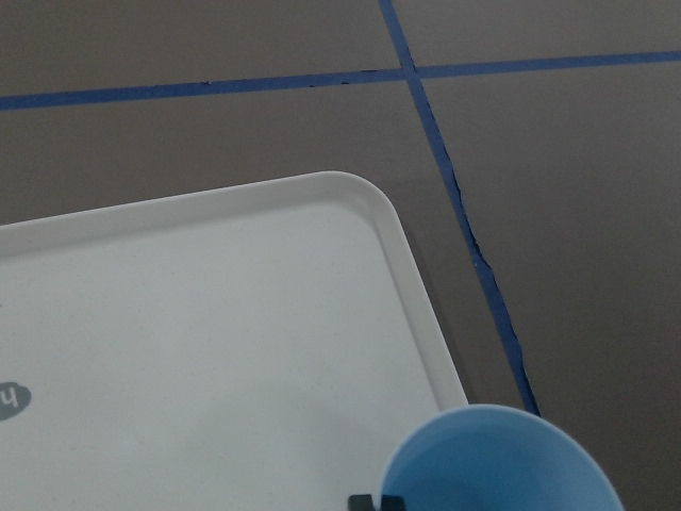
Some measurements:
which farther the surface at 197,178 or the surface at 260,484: The surface at 197,178
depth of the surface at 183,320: 242 mm
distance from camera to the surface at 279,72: 313 mm
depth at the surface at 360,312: 259 mm
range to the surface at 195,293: 249 mm
